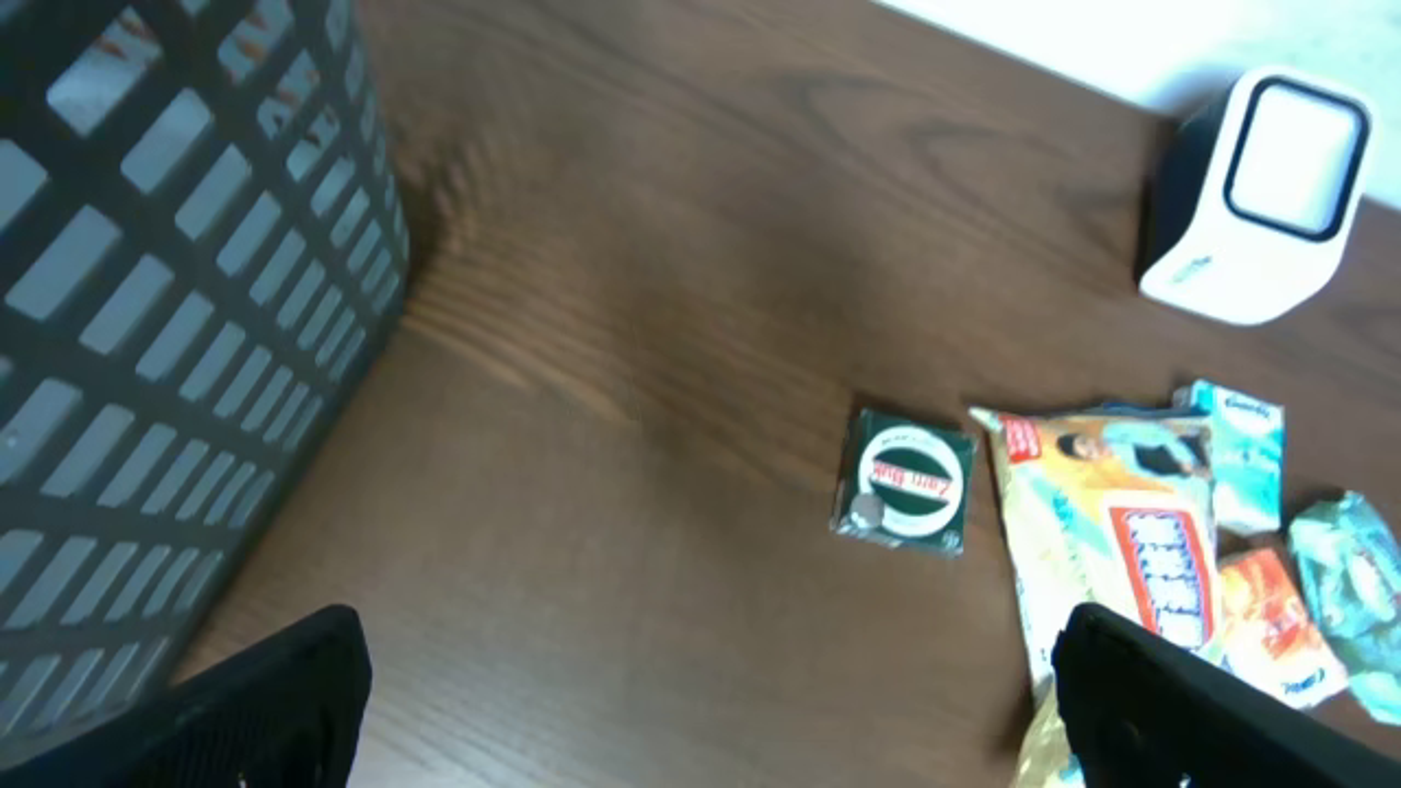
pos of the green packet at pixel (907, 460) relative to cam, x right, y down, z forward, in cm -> (10.3, 3.4, 36.2)
